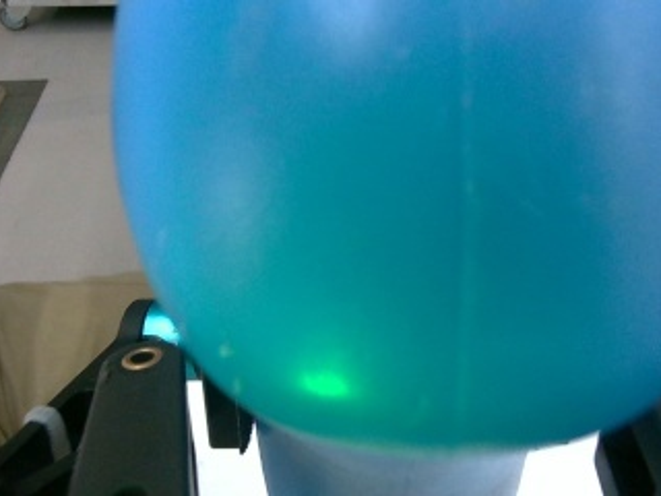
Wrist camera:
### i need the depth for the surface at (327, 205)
About 2.0 inches.

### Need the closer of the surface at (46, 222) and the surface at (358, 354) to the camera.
It's the surface at (358, 354).

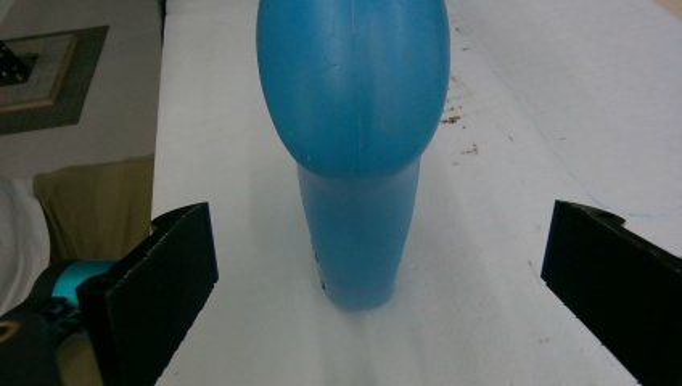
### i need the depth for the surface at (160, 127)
About 11.7 inches.

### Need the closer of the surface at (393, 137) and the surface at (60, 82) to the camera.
It's the surface at (393, 137).

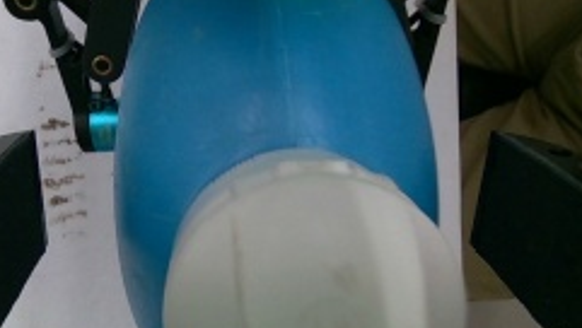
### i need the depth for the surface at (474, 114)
About 21.7 inches.

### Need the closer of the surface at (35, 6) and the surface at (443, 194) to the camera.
It's the surface at (35, 6).

